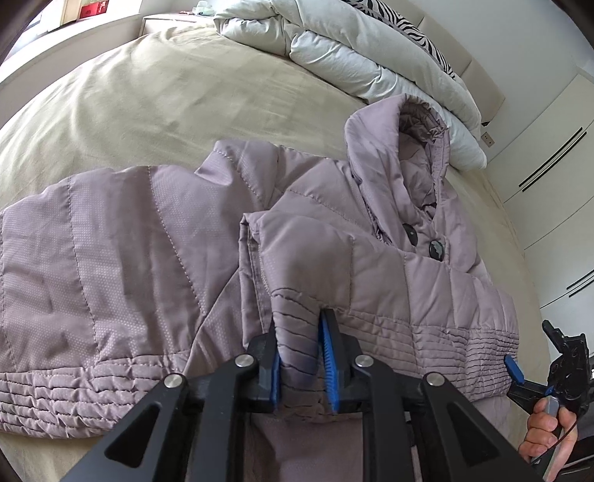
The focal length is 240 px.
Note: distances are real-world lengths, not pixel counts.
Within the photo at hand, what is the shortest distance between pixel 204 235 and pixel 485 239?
0.653 m

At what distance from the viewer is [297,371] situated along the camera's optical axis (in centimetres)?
8.8

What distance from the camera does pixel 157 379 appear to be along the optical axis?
0.261ft

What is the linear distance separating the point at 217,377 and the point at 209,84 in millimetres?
363

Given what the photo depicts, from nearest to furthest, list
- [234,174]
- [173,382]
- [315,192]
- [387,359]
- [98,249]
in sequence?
[173,382] → [98,249] → [387,359] → [234,174] → [315,192]

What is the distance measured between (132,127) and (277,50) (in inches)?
21.56

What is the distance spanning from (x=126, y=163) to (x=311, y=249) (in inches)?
6.79

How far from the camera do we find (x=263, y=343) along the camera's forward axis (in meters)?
0.089

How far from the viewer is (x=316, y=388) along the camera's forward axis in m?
0.097

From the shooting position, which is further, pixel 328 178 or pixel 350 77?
pixel 350 77

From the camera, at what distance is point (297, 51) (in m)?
0.496

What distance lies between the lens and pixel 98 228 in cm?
10.0

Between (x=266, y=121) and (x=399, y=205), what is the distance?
0.196 metres

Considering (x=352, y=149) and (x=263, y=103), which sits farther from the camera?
(x=263, y=103)

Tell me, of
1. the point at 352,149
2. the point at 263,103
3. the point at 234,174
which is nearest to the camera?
the point at 234,174

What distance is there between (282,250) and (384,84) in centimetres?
64.0

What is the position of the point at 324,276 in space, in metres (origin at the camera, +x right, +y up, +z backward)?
(0.015, -0.019, -0.126)

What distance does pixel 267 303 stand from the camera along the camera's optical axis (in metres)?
0.120

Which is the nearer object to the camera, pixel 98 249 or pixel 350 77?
pixel 98 249

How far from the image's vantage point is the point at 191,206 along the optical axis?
0.454 ft

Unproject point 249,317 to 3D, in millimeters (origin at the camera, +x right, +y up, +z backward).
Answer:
(-24, -39, -115)

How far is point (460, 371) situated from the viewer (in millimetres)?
152

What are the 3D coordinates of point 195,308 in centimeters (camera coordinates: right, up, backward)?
(-5.3, -3.4, -11.2)
